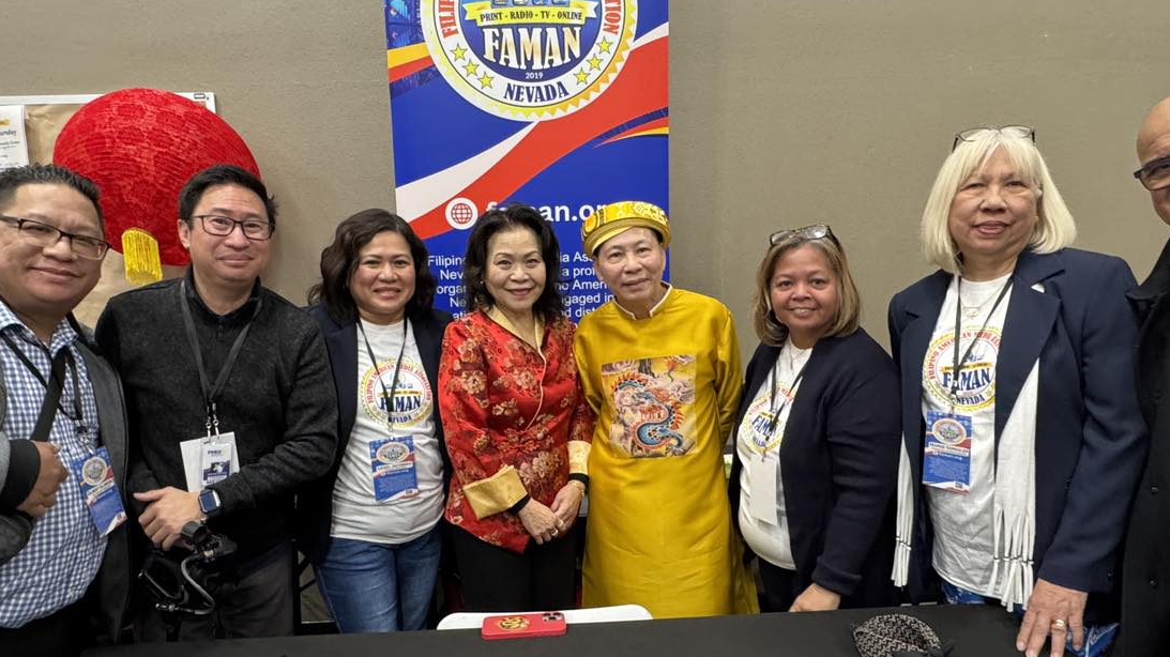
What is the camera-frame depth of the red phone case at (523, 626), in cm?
131.3
